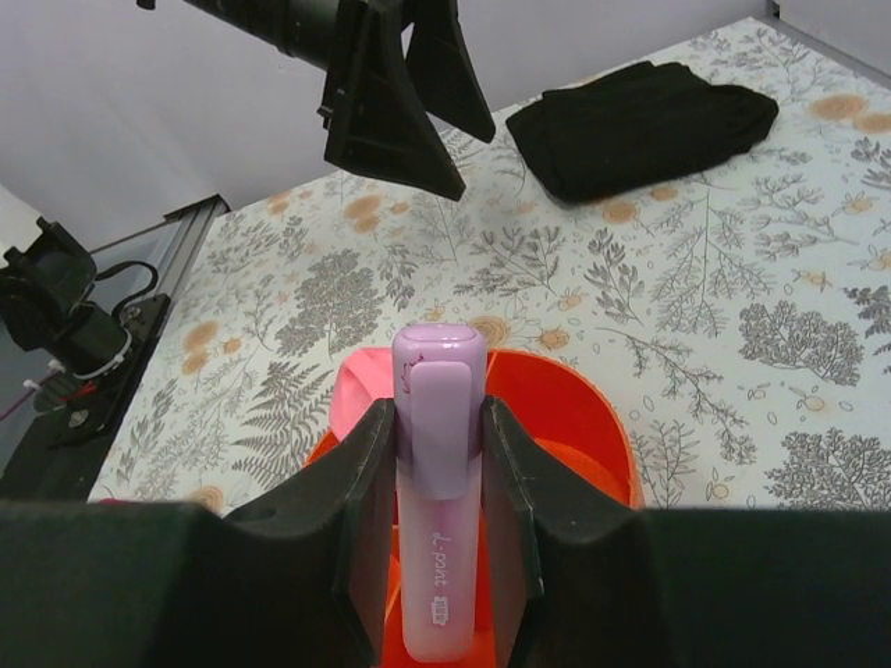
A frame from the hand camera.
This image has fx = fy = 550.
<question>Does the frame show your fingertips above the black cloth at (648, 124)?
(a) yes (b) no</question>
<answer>(b) no</answer>
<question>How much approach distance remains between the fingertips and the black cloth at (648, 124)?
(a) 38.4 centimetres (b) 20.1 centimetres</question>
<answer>(a) 38.4 centimetres</answer>
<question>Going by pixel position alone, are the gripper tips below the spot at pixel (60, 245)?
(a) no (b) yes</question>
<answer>(b) yes</answer>
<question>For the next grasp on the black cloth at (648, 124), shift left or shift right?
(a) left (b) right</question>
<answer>(b) right</answer>
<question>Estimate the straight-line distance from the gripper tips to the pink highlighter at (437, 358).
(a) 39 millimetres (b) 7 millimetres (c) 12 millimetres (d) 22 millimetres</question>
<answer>(d) 22 millimetres</answer>
